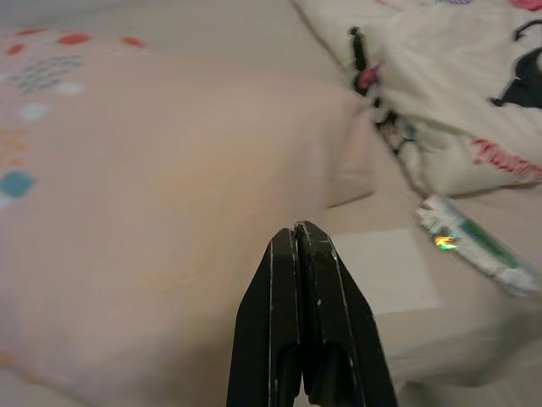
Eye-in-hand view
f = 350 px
is the spot at pixel <406, 171> further away than 84 cm from cam no
I'm trying to tell which is farther from the camera, the spot at pixel <511, 86> or the spot at pixel <47, 80>. the spot at pixel <511, 86>
How far is the spot at pixel <406, 171> from the spot at pixel <511, 86>? [cm] Roughly is fine. 18 cm
How much is the distance from the spot at pixel <366, 119> to the spot at pixel <47, 80>? [cm] Roughly is fine. 33 cm
quick q: the spot at pixel <418, 147> under 25 cm from the cam? no
Which sits in front relative to the camera, the spot at pixel <128, 269> or the spot at pixel <366, 119>? the spot at pixel <128, 269>
How far do you reckon the spot at pixel <418, 147> is from the spot at pixel <180, 225>? [cm] Roughly is fine. 33 cm
